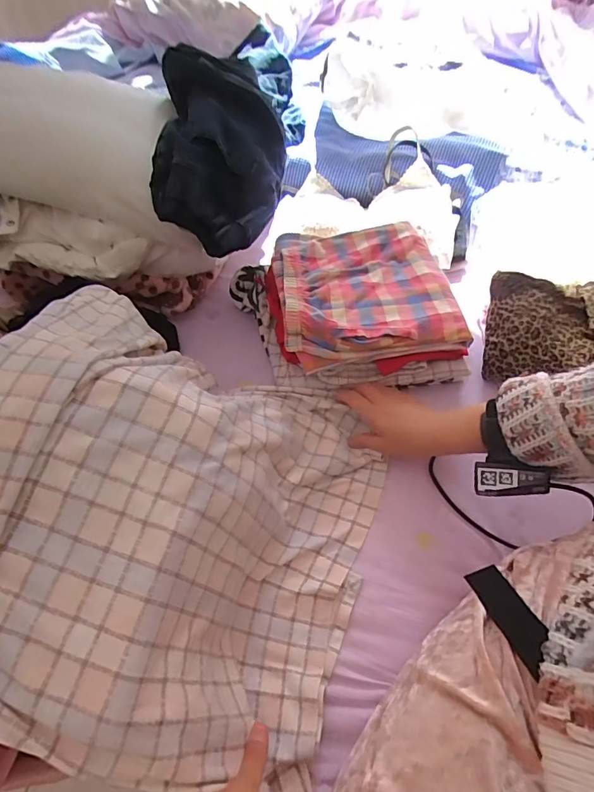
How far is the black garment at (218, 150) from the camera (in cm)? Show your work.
Edge pixels: (234, 57), (212, 258)
True size ≈ 28.4 cm
Size in the image = √((234 - 212)² + (258 - 57)²) = 202 px
Focal length ≈ 440 px
Depth = focal length × true size / size in the image = 440 × 28.4 / 202 = 61.9 cm
